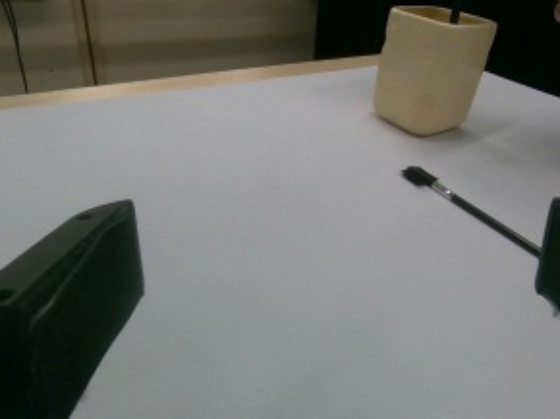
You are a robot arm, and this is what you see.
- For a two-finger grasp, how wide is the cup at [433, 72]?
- approximately 3.8 inches
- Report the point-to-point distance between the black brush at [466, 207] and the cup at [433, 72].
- approximately 5.4 inches
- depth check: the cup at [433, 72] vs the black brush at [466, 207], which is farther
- the cup
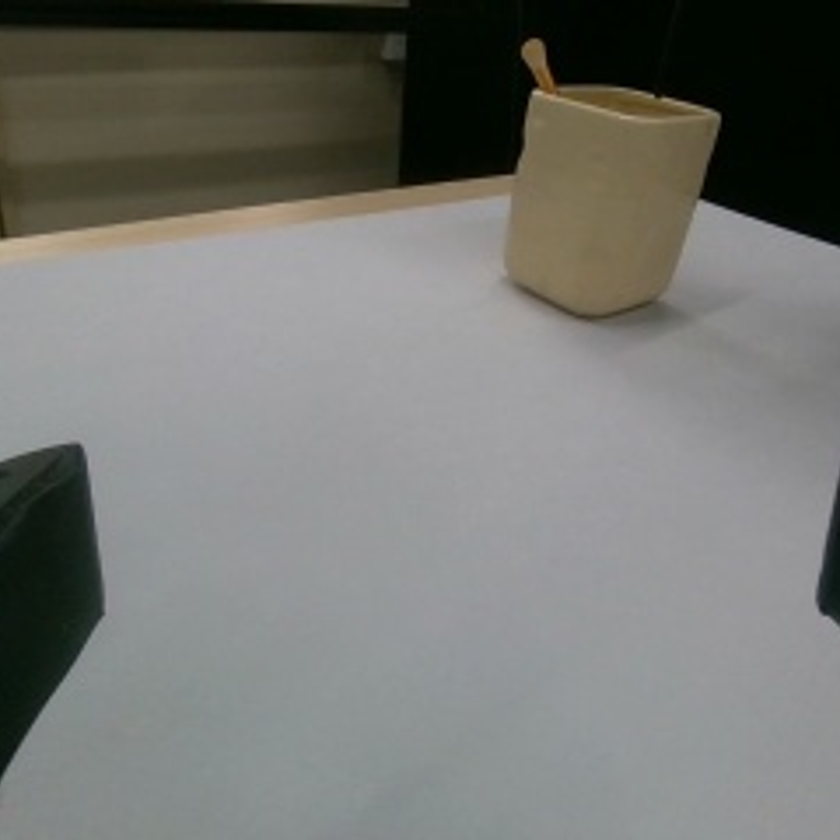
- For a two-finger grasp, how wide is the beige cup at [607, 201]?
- approximately 3.9 inches
